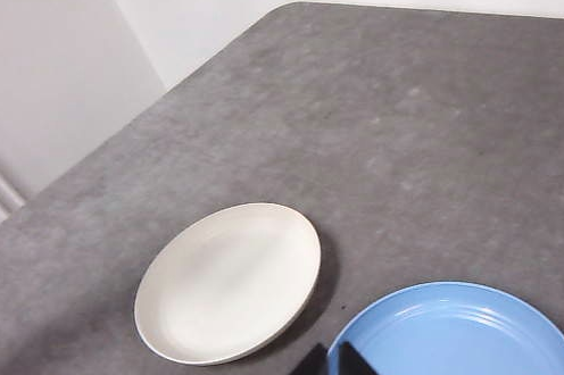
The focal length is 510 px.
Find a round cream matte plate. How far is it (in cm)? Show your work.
Location: (232, 281)
Edge pixels: (142, 338), (314, 230)
Size in the image = sqrt((314 - 142)^2 + (338 - 230)^2) = 203 px
Physical size: about 19.9 cm
Depth = focal length * physical size / size in the image = 510 * 19.9 / 203 = 50.0 cm
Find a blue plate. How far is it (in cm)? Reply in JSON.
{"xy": [484, 369], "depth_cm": 40.5}
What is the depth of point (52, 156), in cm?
137.8
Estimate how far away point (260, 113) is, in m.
0.752
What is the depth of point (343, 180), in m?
0.605
